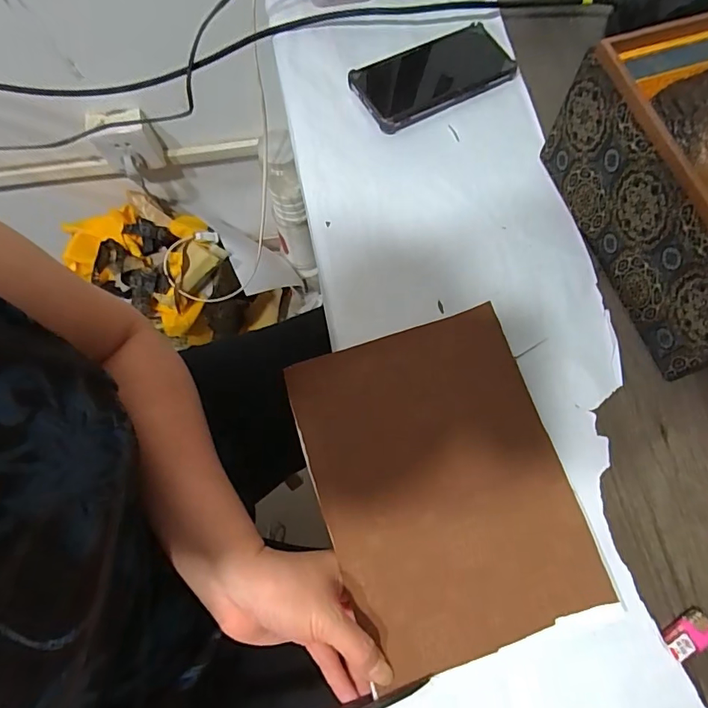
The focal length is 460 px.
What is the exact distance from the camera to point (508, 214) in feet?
1.42

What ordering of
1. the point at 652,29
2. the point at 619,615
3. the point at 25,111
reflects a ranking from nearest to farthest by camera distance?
the point at 619,615 → the point at 652,29 → the point at 25,111

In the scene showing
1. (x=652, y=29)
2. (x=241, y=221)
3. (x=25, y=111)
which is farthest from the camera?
(x=241, y=221)

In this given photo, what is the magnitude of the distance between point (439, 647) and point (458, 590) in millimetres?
40

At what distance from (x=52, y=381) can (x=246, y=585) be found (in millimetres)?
168

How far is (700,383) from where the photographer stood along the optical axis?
1.200 ft

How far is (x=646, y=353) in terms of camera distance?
37.7 cm

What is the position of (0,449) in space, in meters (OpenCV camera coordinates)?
(-0.159, 0.044, 0.224)

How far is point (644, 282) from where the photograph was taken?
0.36 meters

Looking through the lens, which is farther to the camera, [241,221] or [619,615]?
[241,221]

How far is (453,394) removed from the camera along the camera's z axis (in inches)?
14.79

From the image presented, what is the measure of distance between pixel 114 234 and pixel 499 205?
0.75m

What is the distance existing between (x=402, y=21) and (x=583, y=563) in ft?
1.89

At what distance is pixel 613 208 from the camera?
1.219 ft

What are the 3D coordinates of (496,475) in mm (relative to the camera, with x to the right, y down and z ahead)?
(116, 97, 351)

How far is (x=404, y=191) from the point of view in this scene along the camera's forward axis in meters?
0.44

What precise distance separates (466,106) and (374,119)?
100 mm

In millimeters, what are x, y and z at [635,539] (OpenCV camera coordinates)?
(221, 145, 330)

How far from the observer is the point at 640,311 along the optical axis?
1.222 ft

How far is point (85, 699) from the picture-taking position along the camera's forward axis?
25.4cm

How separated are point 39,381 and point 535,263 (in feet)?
1.26

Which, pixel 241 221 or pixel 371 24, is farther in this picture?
pixel 241 221

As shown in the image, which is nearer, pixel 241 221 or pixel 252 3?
pixel 252 3
